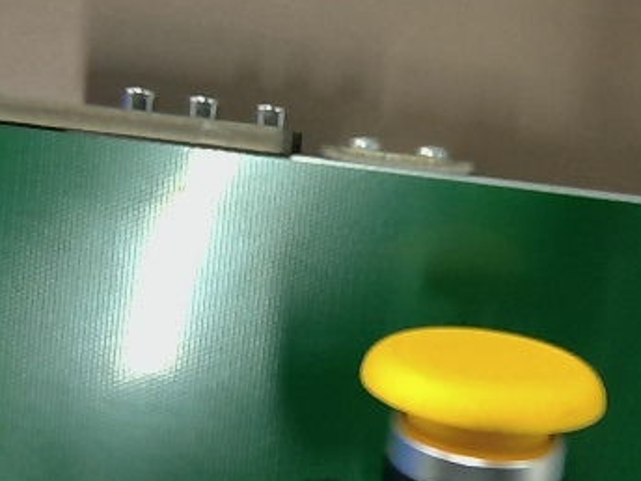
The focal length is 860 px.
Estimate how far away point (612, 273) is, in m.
0.185
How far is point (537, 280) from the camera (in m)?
0.185
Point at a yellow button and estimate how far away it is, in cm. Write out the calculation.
Location: (477, 392)
Opposite edges: (362, 376), (604, 410)
Size in pixels = √((604 - 362)² + (410 - 376)²) = 244 px
Physical size ≈ 4.1 cm
Depth = focal length · physical size / size in pixels = 860 · 4.1 / 244 = 14.5 cm
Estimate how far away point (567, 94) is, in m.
0.249
